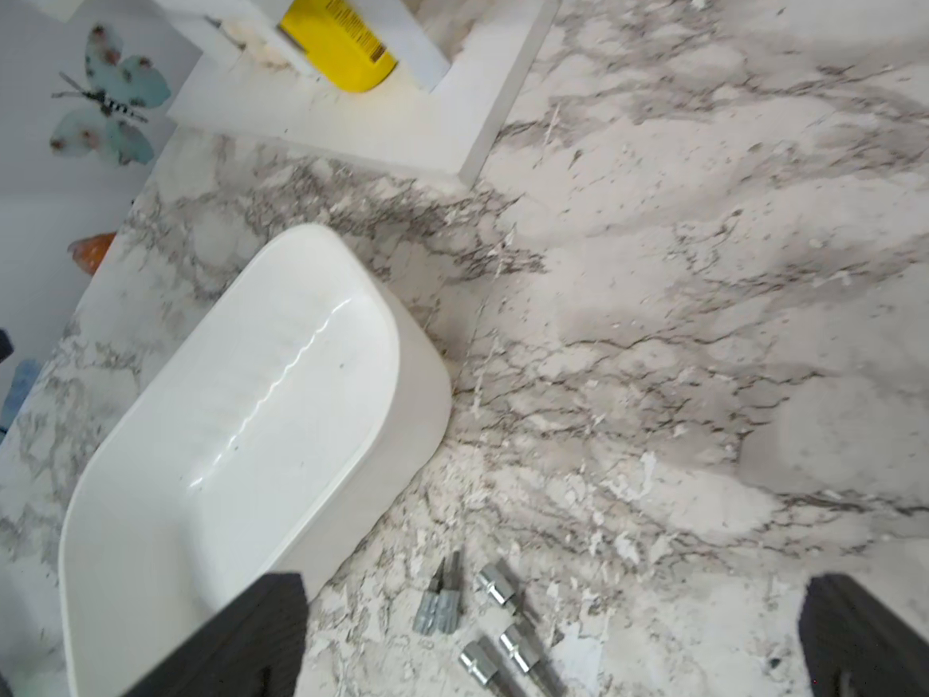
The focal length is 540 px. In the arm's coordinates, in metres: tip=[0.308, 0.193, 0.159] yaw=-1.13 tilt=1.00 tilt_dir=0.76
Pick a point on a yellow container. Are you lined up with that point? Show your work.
Yellow container: pixel (324, 24)
Where the gripper would land if it went straight down: (703, 601)
Error right in the picture ≈ -0.199 m
Error up in the picture ≈ 0.328 m
Picture right, in the arm's axes = (cos(yaw), sin(yaw)) = (cos(-1.13), sin(-1.13)) = (0.427, -0.904)
Picture up, in the arm's axes = (-sin(yaw), cos(yaw)) = (0.904, 0.427)
Move = error right * picture right + error up * picture up = -0.199 * (0.427, -0.904) + 0.328 * (0.904, 0.427) = (0.212, 0.320) m
New position = tip + move = (0.308, 0.193) + (0.212, 0.320) = (0.520, 0.513) m
Distance to move = sqrt(0.212^2 + 0.320^2) = 0.384 m
Lined up (within 0.02 m)? 0.384 >= 0.02, so no
